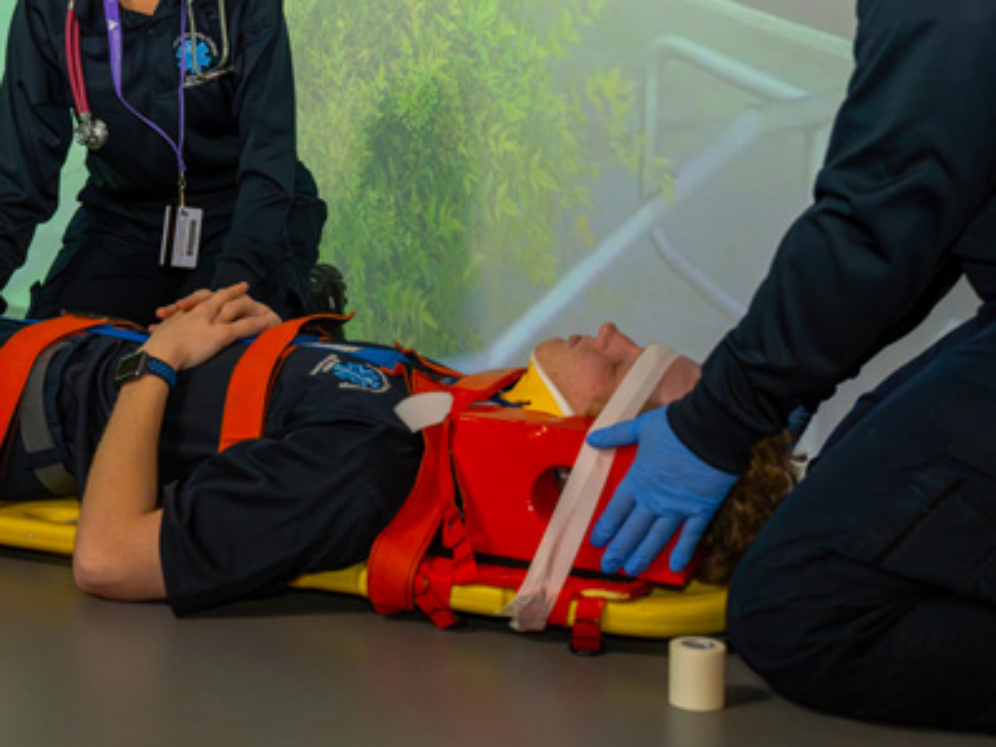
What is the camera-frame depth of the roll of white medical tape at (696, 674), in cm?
202.5
